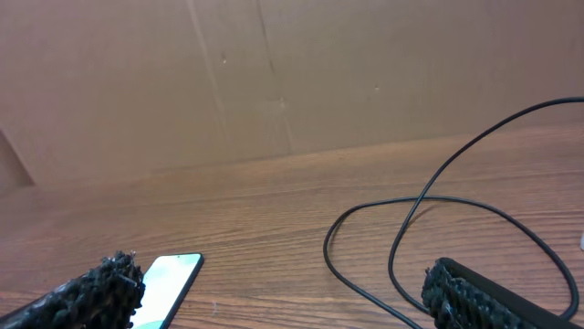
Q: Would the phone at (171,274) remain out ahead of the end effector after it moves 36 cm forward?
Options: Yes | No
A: No
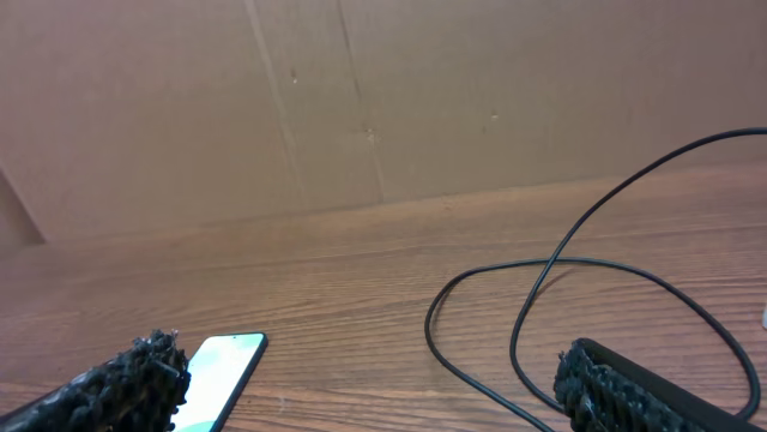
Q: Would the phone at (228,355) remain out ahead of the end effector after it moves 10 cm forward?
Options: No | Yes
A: Yes
